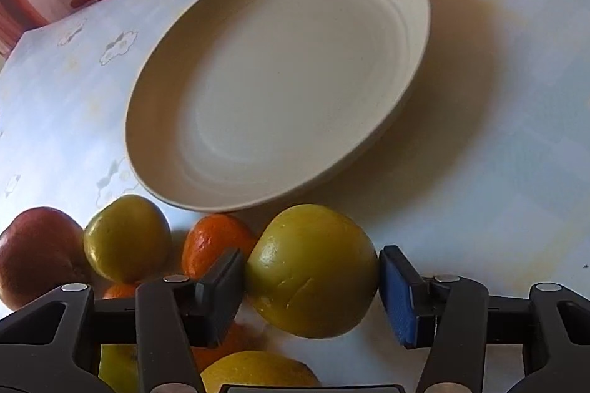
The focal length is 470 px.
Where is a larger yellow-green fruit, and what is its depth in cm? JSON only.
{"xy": [310, 272], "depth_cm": 11.9}
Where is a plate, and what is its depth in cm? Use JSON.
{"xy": [296, 60], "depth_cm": 27.6}
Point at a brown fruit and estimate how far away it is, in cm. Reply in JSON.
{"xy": [37, 254], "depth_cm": 22.2}
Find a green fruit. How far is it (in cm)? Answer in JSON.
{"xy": [127, 241], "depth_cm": 21.4}
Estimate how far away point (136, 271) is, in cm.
21.8
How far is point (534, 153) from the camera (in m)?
0.187
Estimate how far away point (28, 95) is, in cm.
45.5
